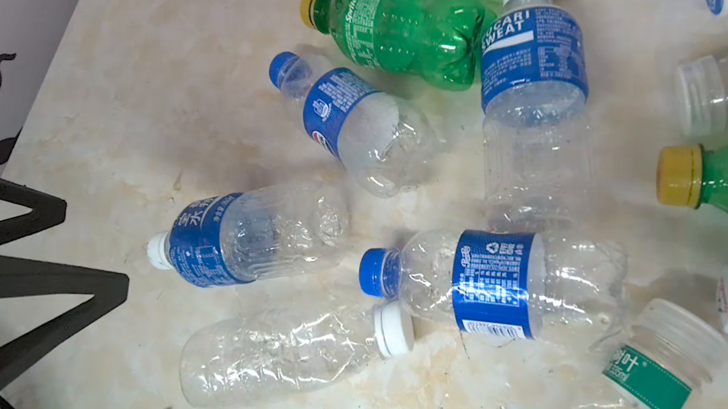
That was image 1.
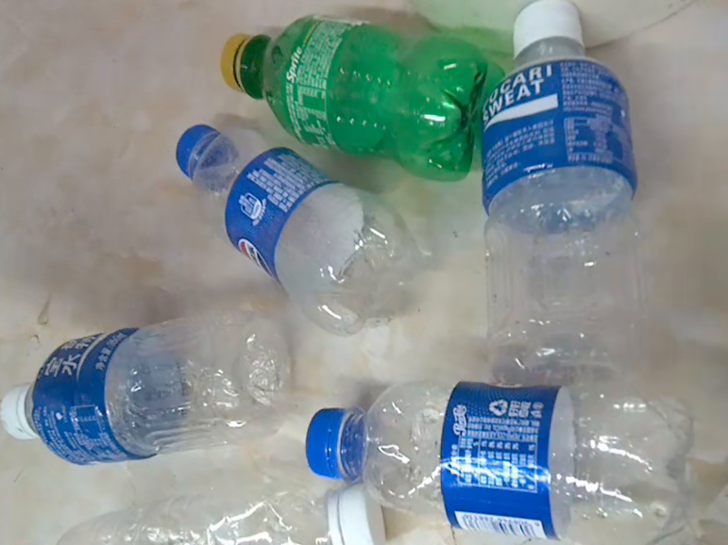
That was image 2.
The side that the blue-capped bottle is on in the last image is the right.
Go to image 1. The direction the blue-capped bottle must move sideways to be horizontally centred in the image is left.
